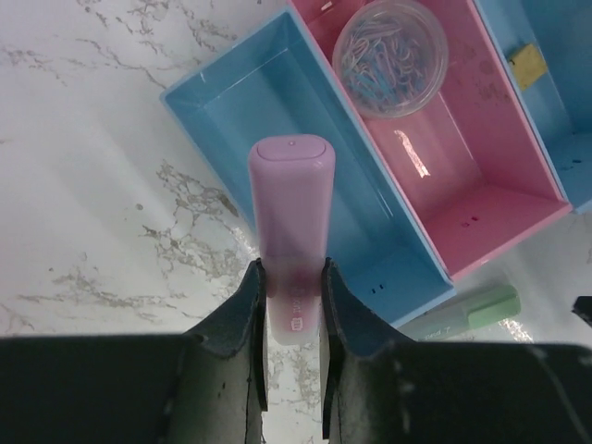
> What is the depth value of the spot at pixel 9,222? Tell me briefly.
In this image, the depth of the spot at pixel 9,222 is roughly 24.6 centimeters.
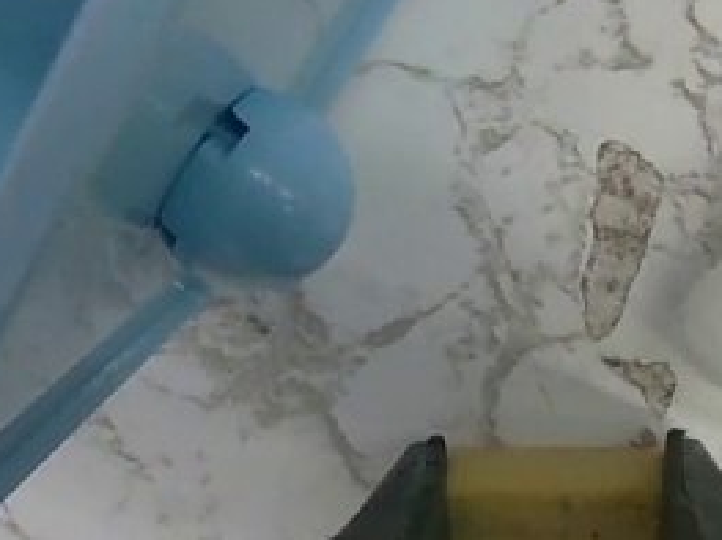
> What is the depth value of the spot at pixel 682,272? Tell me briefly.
In this image, the depth of the spot at pixel 682,272 is roughly 13.8 centimeters.
